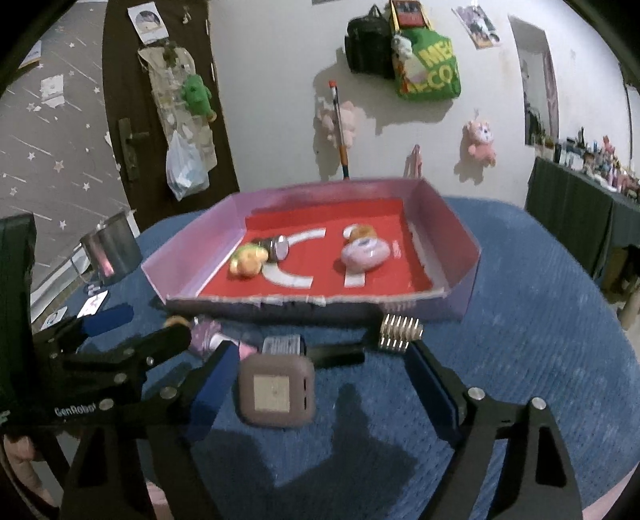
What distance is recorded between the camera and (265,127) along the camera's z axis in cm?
117.6

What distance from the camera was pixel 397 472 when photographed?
0.10m

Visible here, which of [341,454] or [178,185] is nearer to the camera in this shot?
[341,454]

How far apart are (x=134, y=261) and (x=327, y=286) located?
15.71 inches

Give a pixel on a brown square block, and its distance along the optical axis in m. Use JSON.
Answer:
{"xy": [277, 392], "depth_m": 0.133}

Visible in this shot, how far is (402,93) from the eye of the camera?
2.745 ft

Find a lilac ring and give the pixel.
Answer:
[365, 252]

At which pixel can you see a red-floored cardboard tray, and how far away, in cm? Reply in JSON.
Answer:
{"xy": [460, 235], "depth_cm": 18.6}

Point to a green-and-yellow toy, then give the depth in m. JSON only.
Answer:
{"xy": [248, 257], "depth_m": 0.270}

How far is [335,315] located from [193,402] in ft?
0.46

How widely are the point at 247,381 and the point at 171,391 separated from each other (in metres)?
0.08

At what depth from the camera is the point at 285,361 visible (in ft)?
0.45

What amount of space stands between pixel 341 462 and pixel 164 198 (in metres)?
1.09

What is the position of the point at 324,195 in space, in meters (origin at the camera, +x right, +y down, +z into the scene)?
(0.006, -0.125, 0.361)

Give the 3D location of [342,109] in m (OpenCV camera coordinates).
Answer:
(0.108, -0.828, 0.997)

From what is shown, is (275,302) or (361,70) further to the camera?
(361,70)

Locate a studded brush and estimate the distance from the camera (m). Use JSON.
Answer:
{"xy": [400, 328], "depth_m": 0.165}

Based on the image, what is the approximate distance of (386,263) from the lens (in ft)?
0.88

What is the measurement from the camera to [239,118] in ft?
3.80

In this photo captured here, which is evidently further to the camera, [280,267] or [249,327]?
[280,267]

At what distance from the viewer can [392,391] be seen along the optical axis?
0.15m

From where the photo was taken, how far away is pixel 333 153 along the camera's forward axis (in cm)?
121.1
